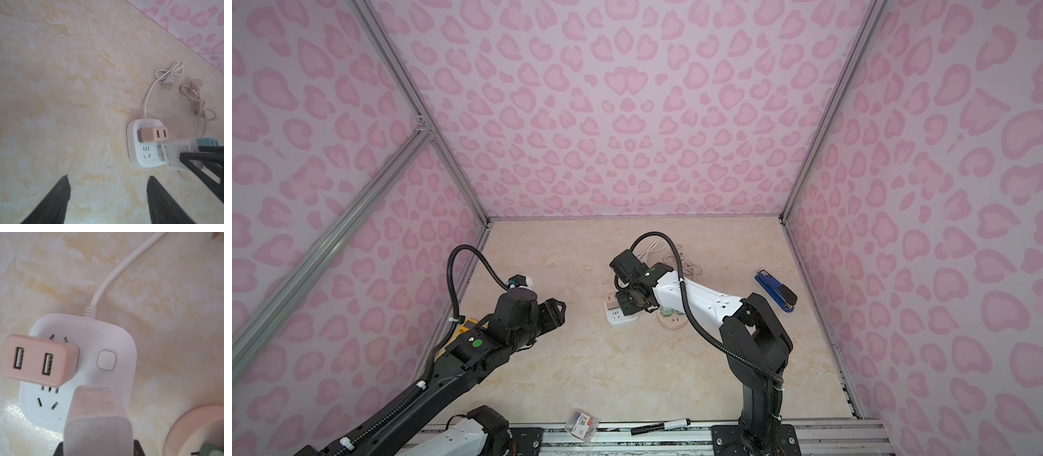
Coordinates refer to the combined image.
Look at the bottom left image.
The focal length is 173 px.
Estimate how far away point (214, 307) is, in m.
0.17
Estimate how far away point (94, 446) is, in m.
0.08
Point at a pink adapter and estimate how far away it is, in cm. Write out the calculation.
Position in the image: (37, 362)
Opposite edges: (34, 383), (43, 339)
Apparent span = √((43 − 34)² + (383 − 339)²) = 45 px
Real span ≈ 2.6 cm
Depth = focal length × real span / apparent span = 173 × 2.6 / 45 = 10.0 cm
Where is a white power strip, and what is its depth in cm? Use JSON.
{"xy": [93, 338], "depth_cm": 14.8}
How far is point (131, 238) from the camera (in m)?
0.17
